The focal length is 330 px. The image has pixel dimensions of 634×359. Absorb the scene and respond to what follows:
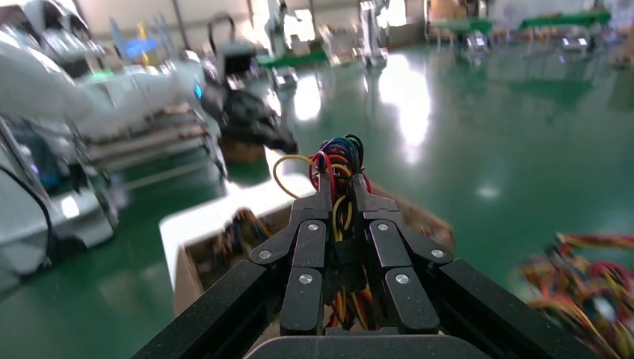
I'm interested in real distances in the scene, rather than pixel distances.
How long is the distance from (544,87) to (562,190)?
295.6 cm

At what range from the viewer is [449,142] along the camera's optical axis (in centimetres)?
340.9

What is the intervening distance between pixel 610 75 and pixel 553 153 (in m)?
3.080

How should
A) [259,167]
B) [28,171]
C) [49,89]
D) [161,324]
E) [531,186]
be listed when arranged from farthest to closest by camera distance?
[259,167]
[531,186]
[28,171]
[161,324]
[49,89]

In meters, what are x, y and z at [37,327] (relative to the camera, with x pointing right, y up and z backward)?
(-1.573, -0.809, -1.800)

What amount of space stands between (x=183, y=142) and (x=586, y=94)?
16.261ft

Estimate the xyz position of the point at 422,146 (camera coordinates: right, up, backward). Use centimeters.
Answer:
(106.3, 37.0, -338.2)

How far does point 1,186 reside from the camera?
6.380 ft

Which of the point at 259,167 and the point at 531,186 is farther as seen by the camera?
the point at 259,167

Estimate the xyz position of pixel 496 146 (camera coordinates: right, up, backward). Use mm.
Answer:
(1739, 359, -3197)

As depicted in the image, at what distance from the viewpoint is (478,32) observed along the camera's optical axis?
7.188 meters

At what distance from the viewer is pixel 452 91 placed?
495.9cm

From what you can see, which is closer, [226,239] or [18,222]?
[226,239]

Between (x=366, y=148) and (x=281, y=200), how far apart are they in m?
2.376

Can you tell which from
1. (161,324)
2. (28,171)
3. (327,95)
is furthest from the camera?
(327,95)

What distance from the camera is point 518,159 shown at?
2.932 metres

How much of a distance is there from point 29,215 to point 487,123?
4.226 m

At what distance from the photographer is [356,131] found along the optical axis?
12.964 ft

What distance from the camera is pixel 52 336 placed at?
1.734 metres

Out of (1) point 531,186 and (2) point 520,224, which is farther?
(1) point 531,186

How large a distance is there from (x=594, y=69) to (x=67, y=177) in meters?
7.547

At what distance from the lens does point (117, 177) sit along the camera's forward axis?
3.569 metres

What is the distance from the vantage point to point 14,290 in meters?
2.102
